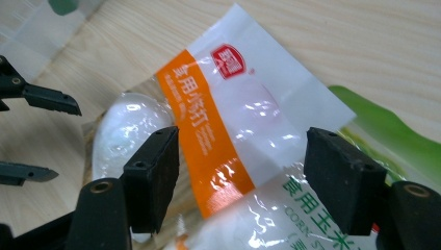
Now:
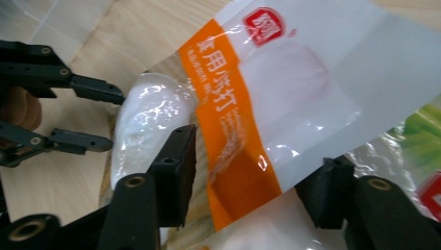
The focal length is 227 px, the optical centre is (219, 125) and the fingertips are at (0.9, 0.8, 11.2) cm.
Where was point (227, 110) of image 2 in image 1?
[201, 125]
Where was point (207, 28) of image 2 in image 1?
[181, 57]
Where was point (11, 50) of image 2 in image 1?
out of view
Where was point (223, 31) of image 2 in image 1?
[194, 61]
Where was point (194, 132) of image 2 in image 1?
[174, 135]
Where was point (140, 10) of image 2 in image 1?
[113, 33]
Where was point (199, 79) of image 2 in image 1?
[175, 99]
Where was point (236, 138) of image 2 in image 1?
[211, 147]
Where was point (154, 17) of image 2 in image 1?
[128, 40]
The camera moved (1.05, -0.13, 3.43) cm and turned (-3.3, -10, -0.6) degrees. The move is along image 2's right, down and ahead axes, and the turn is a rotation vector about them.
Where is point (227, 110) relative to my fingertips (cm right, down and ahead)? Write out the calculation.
Match in image 1: (201, 125)
Lens distortion: small
Without the rotation = (201, 125) rotated by (3.3, 10, 0.6) degrees = (241, 112)
Parallax in x = 241 - 227 = 14 px
Pixels from centre = 241 - 219 = 22 px
Depth = (focal length × move right - pixels from centre × move ahead) / parallax = (227 × 1.05 - 22 × 3.43) / 14 = (238.35 - 75.46) / 14 = 162.89 / 14 = 11.6 cm
Right of the camera = (x - centre x) × depth / focal length = (227 - 219) × 11.6 / 227 = 0.4 cm
Down from the camera = (y - centre y) × depth / focal length = (110 - 125) × 11.6 / 227 = -0.8 cm
From the fingertips = (right, down, depth) - fingertips = (0.4, -0.8, 11.6) - (0.9, 0.8, 11.2) = (-0.5, -1.6, 0.4) cm
Between the fingers? maybe
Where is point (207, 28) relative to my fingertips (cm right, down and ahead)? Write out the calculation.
Match in image 1: (181, 57)
Lens distortion: small
Without the rotation = (181, 57) rotated by (3.3, 10, 0.6) degrees = (221, 43)
Parallax in y = 43 - 28 = 15 px
Pixels from centre = 43 - 125 = -82 px
Depth = (focal length × move down - pixels from centre × move ahead) / parallax = (227 × (-0.13) - (-82) × 3.43) / 15 = (-29.51 - (-281.26)) / 15 = 251.75 / 15 = 16.8 cm
Right of the camera = (x - centre x) × depth / focal length = (207 - 219) × 16.8 / 227 = -0.9 cm
Down from the camera = (y - centre y) × depth / focal length = (28 - 125) × 16.8 / 227 = -7.2 cm
From the fingertips = (right, down, depth) - fingertips = (-0.9, -7.2, 16.8) - (0.9, 0.8, 11.2) = (-1.8, -8.0, 5.6) cm
Between the fingers? no
